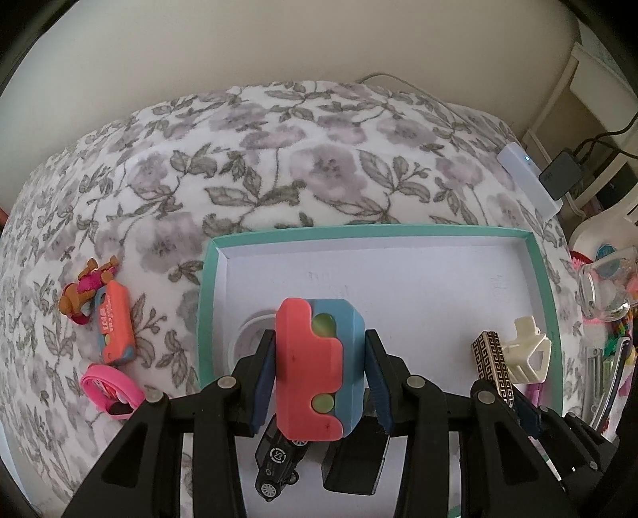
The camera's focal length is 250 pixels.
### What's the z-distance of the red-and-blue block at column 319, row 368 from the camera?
10.0 cm

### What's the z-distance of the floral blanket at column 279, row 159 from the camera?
22.7 cm

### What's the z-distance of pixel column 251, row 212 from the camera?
19.8 cm

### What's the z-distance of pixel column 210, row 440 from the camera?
5.0 cm

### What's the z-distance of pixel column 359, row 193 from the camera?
21.6 cm

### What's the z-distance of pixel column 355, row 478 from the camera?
9.9 cm

